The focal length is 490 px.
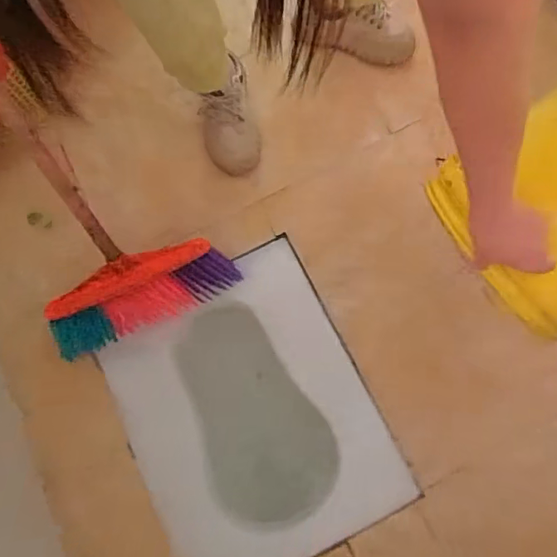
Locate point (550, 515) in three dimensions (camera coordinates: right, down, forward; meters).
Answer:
(0.449, 0.386, 0.809)

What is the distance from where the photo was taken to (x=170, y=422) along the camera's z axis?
2.991ft

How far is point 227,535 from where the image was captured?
86.2cm

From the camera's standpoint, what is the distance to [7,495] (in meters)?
0.766

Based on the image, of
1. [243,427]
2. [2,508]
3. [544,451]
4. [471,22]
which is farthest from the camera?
[243,427]

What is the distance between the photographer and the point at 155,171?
1.053 m

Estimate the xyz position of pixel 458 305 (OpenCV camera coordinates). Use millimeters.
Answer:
(345, 48, 921)

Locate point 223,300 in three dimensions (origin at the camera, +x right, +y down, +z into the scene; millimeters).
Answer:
(-102, 40, 938)

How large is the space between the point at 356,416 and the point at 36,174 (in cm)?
82.4

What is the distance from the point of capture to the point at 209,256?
0.889 m

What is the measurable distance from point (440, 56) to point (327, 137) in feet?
2.139

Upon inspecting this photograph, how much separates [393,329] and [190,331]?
1.299 ft

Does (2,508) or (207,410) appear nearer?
(2,508)

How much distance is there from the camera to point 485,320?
2.958 feet

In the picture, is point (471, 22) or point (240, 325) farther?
point (240, 325)

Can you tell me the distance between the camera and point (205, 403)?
0.947m

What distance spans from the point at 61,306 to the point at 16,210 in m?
0.324

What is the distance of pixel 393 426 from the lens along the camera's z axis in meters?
0.920

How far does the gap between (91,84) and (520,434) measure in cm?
104.5

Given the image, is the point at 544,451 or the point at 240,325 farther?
the point at 240,325

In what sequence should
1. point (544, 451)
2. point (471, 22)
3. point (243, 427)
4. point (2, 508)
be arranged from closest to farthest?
point (471, 22)
point (2, 508)
point (544, 451)
point (243, 427)

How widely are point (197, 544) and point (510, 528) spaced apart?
528 millimetres

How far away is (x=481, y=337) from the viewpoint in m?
0.903
